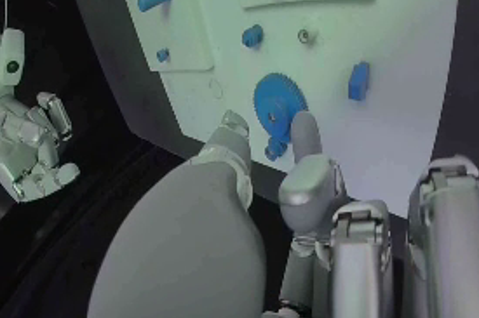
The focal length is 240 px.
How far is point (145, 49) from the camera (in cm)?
31.2
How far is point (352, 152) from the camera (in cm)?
21.7
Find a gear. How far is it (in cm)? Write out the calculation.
Pixel: (277, 99)
Edges: (265, 127), (291, 80)
Size in the image = √((291 - 265)² + (127 - 80)²) = 54 px
Actual size ≈ 4.8 cm
Distance = focal length × actual size / size in the image = 240 × 4.8 / 54 = 21.3 cm
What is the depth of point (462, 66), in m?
0.122
